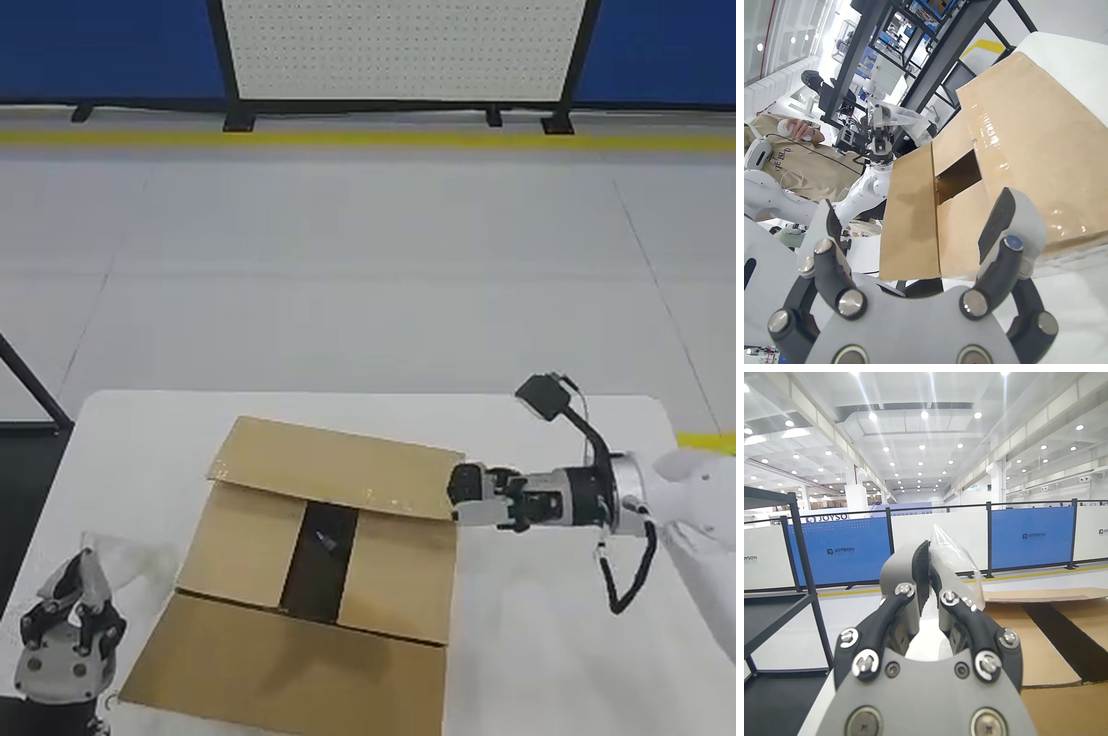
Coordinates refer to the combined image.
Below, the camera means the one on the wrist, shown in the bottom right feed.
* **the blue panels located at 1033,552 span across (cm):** 91
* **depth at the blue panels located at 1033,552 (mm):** 2579
